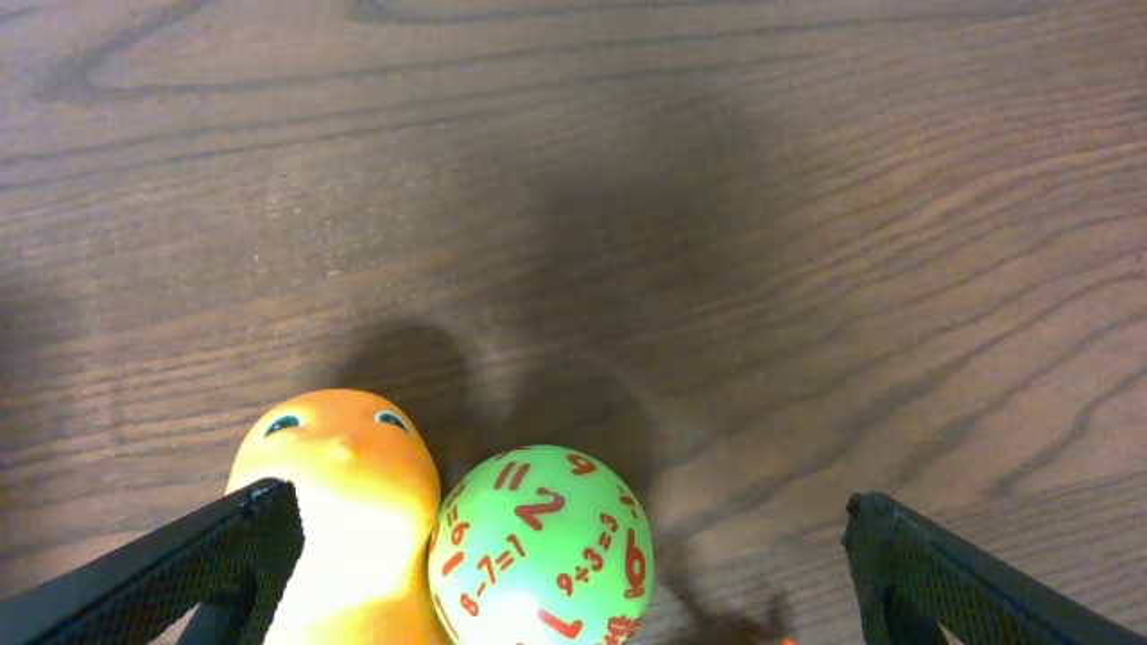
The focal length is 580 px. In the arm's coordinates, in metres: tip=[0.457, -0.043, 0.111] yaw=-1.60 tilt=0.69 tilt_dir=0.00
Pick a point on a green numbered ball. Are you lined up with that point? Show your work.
Green numbered ball: at (540, 538)
Spot straight below the gripper: (574, 512)
Gap right in the image ≈ -0.008 m
Gap up in the image ≈ -0.006 m
Image right, in the arm's axes = (cos(yaw), sin(yaw)) = (cos(-1.60), sin(-1.60)) = (-0.029, -1.000)
Image up, in the arm's axes = (-sin(yaw), cos(yaw)) = (1.000, -0.029)
Move = gap right × image right + gap up × image up = -0.008 × (-0.029, -1.000) + (-0.006) × (1.000, -0.029) = (-0.006, 0.008) m
New position = tip + move = (0.457, -0.043) + (-0.006, 0.008) = (0.451, -0.035) m
Length of the move = √((-0.006)² + 0.008²) = 0.010 m
Lined up (within 0.02 m)? 0.010 < 0.02, so yes
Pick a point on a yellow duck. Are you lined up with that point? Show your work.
Yellow duck: at (336, 441)
Spot straight below the gripper: (574, 512)
Gap right in the image ≈ -0.064 m
Gap up in the image ≈ 0.017 m
Image right, in the arm's axes = (cos(yaw), sin(yaw)) = (cos(-1.60), sin(-1.60)) = (-0.029, -1.000)
Image up, in the arm's axes = (-sin(yaw), cos(yaw)) = (1.000, -0.029)
Move = gap right × image right + gap up × image up = -0.064 × (-0.029, -1.000) + 0.017 × (1.000, -0.029) = (0.019, 0.064) m
New position = tip + move = (0.457, -0.043) + (0.019, 0.064) = (0.476, 0.021) m
Length of the move = √(0.019² + 0.064²) = 0.067 m
Lined up (within 0.02 m)? 0.067 ≥ 0.02, so no
